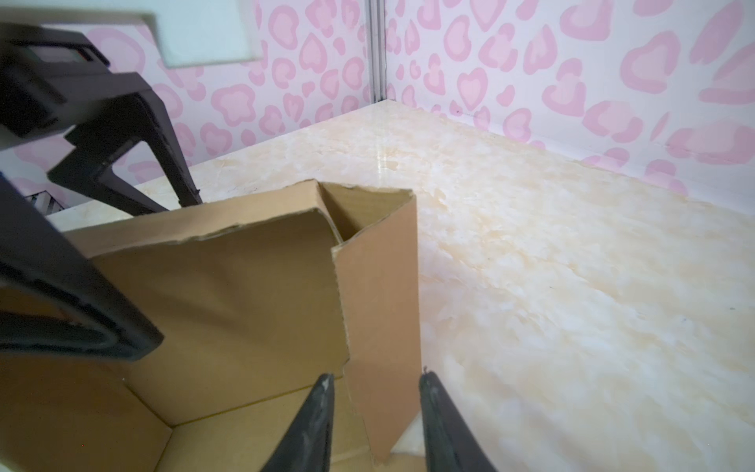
vertical offset of the box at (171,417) from the tool axis in the gripper's frame? Round it. Reply in plain English. -> Move 4 in down.
In the photo, does the box appear to the left of the hand? (yes/no) -> yes
Along the gripper's axis, how far is the box ahead of the jaws? Round it. Reply in plain English. -> About 2 in along the axis.
